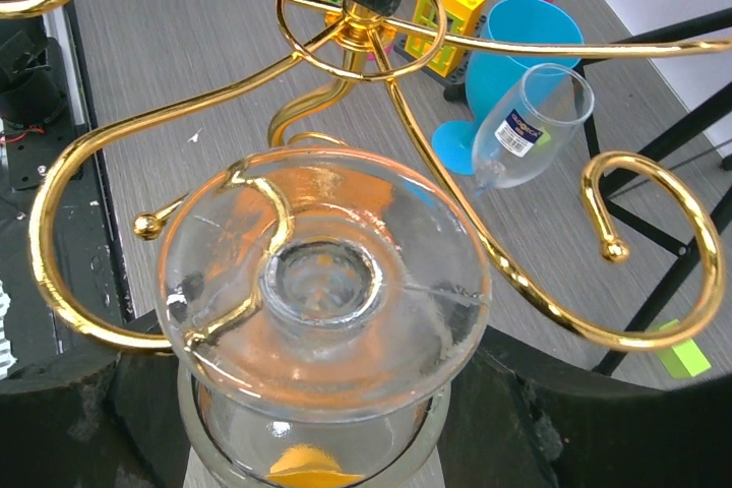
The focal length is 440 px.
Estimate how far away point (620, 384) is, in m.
0.070
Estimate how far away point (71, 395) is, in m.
0.065
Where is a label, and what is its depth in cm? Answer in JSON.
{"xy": [517, 136], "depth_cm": 28.7}
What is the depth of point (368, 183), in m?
0.094
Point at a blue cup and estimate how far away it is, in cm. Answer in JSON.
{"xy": [521, 29], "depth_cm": 39.7}
